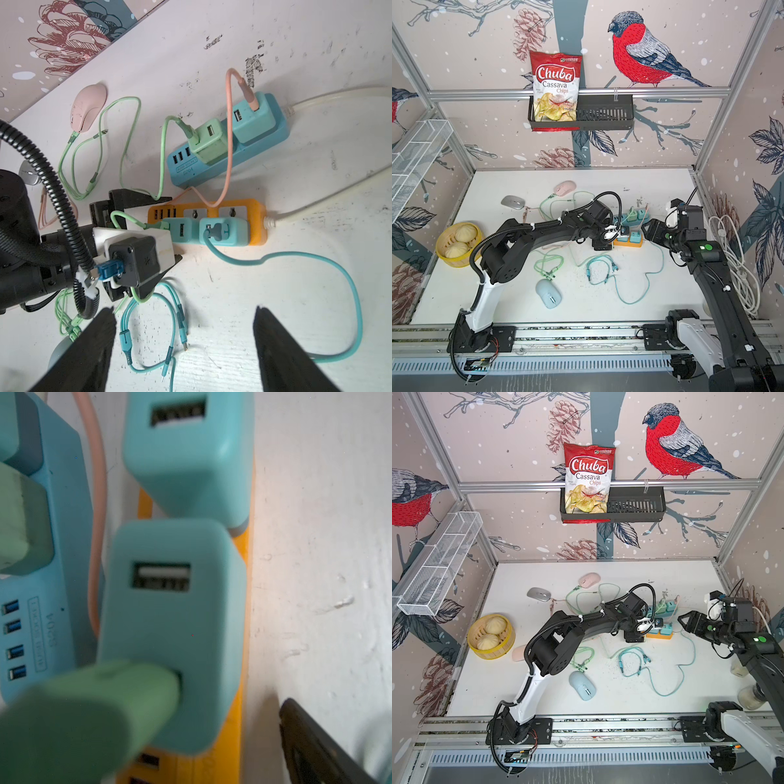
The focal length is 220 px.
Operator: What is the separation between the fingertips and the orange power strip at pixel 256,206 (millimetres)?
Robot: roughly 162 mm
